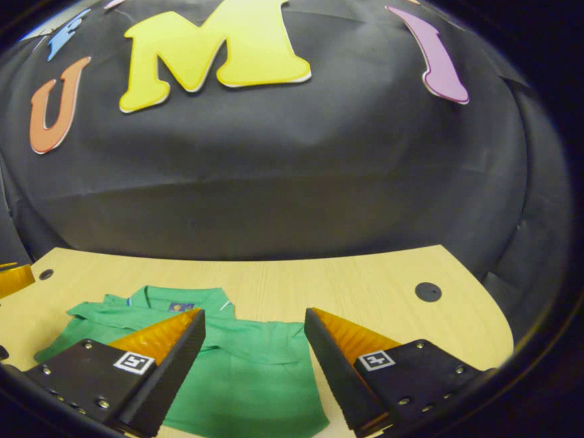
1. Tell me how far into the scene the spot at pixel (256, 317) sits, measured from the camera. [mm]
The depth is 276 millimetres.
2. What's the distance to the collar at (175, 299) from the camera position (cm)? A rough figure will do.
Maybe 29 centimetres.
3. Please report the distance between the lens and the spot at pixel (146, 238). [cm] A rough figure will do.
38 centimetres.
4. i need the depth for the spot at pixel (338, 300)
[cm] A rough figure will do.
Roughly 31 centimetres.
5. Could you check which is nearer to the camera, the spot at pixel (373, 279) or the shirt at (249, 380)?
Pretty sure it's the shirt at (249, 380).
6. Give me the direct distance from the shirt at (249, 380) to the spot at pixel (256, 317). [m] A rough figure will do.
Approximately 0.11 metres.
